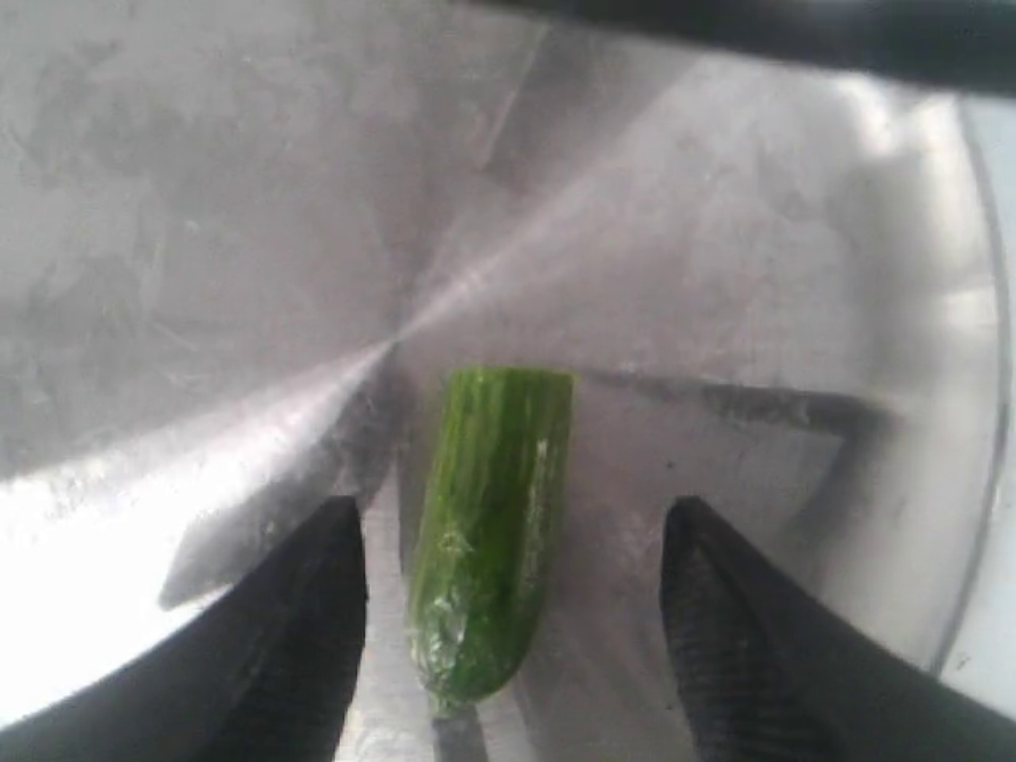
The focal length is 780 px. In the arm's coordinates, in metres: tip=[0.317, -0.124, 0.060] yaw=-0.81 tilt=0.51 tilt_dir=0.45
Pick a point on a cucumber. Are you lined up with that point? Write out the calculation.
Cucumber: at (496, 484)
Going straight down, the gripper lands at: (495, 537)
Error right in the picture: about 0.000 m
Error up in the picture: about 0.009 m
Picture right, in the arm's axes = (cos(yaw), sin(yaw)) = (cos(-0.81), sin(-0.81)) = (0.689, -0.724)
Picture up, in the arm's axes = (-sin(yaw), cos(yaw)) = (0.724, 0.689)
Move = error right * picture right + error up * picture up = 0.000 * (0.689, -0.724) + 0.009 * (0.724, 0.689) = (0.007, 0.006) m
Target = tip + move = (0.317, -0.124) + (0.007, 0.006) = (0.324, -0.118) m
Length of the move = sqrt(0.007^2 + 0.006^2) = 0.009 m
Lined up (within 0.02 m)? 0.009 < 0.02, so yes
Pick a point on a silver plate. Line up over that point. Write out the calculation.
Silver plate: at (283, 210)
Going straight down, the gripper lands at: (495, 537)
Error right in the picture: about -0.040 m
Error up in the picture: about 0.063 m
Picture right, in the arm's axes = (cos(yaw), sin(yaw)) = (cos(-0.81), sin(-0.81)) = (0.689, -0.724)
Picture up, in the arm's axes = (-sin(yaw), cos(yaw)) = (0.724, 0.689)
Move = error right * picture right + error up * picture up = -0.040 * (0.689, -0.724) + 0.063 * (0.724, 0.689) = (0.018, 0.072) m
Target = tip + move = (0.317, -0.124) + (0.018, 0.072) = (0.335, -0.052) m
Length of the move = sqrt(0.018^2 + 0.072^2) = 0.074 m
Already lined up (within 0.02 m)? 0.074 >= 0.02, so no
